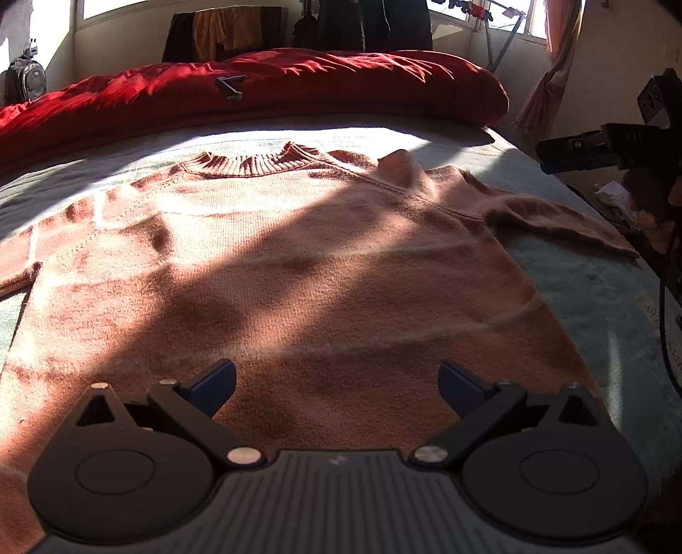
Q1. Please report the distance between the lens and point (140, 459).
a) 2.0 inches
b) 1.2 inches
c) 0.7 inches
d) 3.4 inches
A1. a) 2.0 inches

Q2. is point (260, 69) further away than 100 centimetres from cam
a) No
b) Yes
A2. a) No

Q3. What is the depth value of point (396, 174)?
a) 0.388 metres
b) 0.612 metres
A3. a) 0.388 metres

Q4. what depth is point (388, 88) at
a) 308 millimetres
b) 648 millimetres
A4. b) 648 millimetres

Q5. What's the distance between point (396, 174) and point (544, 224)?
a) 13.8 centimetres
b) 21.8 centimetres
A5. b) 21.8 centimetres

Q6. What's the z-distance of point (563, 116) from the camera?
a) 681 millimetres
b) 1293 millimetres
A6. b) 1293 millimetres

